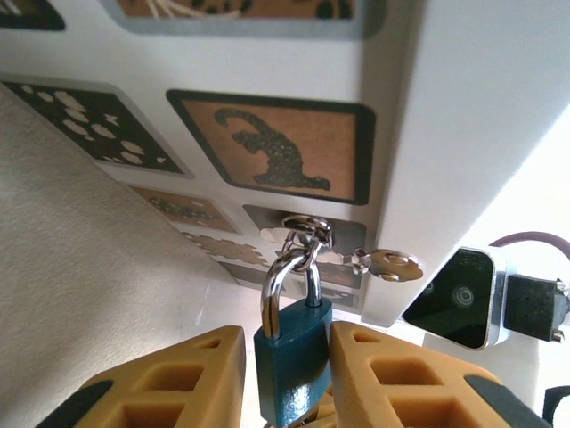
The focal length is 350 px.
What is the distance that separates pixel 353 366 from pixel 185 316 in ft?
0.295

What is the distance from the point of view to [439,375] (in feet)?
0.210

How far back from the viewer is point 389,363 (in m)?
0.071

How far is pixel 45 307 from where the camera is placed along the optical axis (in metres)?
0.077

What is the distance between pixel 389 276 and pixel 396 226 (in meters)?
0.022

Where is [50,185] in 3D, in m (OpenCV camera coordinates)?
(-0.049, -0.006, 0.073)

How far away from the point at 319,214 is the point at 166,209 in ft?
0.168

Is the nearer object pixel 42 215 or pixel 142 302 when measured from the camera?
pixel 42 215

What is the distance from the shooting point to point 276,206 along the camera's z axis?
78mm

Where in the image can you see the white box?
[464, 116]

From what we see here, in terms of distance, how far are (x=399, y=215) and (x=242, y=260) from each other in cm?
8.2

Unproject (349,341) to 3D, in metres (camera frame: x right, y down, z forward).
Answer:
(0.015, 0.029, 0.078)

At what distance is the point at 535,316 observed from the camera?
0.450ft

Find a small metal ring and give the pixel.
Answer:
(305, 231)

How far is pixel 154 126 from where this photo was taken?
0.061 m

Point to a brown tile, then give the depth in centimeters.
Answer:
(272,147), 5.8 centimeters

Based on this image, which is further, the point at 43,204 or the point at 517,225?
the point at 517,225

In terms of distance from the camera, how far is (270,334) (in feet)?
0.273

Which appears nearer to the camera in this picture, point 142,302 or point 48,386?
point 48,386

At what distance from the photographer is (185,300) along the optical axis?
0.138 meters
